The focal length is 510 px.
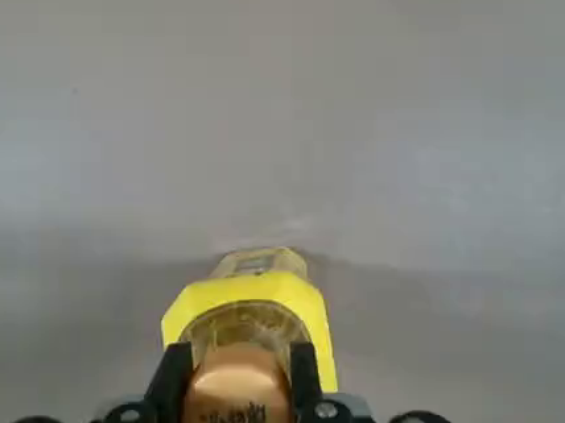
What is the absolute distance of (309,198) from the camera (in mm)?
349

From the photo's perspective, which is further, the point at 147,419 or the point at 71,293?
the point at 71,293

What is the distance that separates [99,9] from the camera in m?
0.349

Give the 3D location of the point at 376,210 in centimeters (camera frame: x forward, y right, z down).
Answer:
(34.9, 6.4, -0.1)

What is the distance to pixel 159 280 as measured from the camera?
346mm

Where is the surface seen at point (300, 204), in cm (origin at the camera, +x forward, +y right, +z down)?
(34.9, 1.2, -0.5)

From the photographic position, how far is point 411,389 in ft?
1.138

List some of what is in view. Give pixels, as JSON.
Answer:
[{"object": "clear yellow-labelled bottle", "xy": [252, 309]}]

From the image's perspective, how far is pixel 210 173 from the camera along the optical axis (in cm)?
34.8

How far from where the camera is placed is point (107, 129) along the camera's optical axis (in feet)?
1.143

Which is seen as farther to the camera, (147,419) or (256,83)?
(256,83)

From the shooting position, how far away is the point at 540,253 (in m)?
0.348

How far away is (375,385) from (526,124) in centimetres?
20.5

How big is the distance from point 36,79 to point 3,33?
1.65 inches

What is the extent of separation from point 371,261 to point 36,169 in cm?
23.9

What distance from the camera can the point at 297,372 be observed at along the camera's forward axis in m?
0.130

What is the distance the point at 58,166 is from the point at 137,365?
0.146m

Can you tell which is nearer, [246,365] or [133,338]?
[246,365]
